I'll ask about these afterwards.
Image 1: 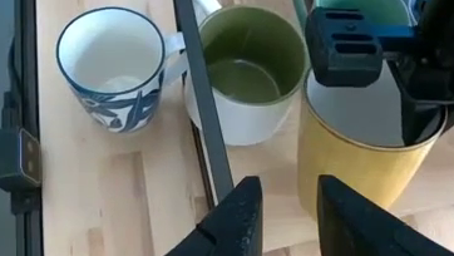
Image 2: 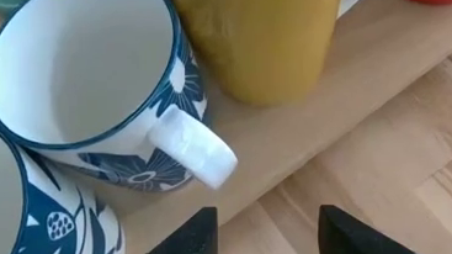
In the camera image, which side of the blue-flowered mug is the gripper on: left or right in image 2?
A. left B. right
B
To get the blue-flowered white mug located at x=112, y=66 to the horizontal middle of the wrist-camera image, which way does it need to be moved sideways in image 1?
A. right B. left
A
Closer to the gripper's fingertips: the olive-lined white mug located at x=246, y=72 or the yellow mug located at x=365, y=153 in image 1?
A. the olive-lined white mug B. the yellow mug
B
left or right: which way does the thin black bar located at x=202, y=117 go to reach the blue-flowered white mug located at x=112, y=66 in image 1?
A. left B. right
A
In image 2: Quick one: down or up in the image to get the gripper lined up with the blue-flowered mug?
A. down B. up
B
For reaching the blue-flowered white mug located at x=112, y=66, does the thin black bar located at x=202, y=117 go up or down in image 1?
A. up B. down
A
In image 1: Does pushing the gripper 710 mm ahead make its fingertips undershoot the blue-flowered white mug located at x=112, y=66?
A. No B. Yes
A
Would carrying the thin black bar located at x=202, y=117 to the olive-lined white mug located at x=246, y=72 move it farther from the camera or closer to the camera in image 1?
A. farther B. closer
A
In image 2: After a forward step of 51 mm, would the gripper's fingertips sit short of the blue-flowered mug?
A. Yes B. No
A
